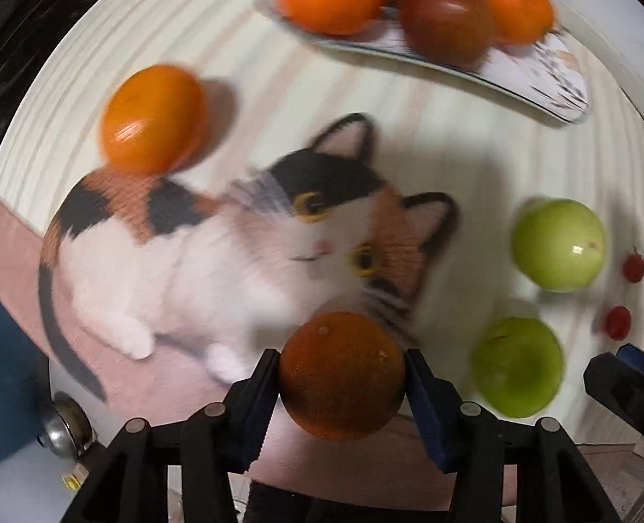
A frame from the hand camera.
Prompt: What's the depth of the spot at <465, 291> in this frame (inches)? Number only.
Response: 5.5

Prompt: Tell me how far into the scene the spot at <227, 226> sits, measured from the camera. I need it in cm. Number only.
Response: 14.0

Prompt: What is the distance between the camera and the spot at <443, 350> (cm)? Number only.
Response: 13.9

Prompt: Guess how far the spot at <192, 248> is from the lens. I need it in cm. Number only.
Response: 13.9

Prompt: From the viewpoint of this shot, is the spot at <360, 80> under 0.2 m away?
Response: yes

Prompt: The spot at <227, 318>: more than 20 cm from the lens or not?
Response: no

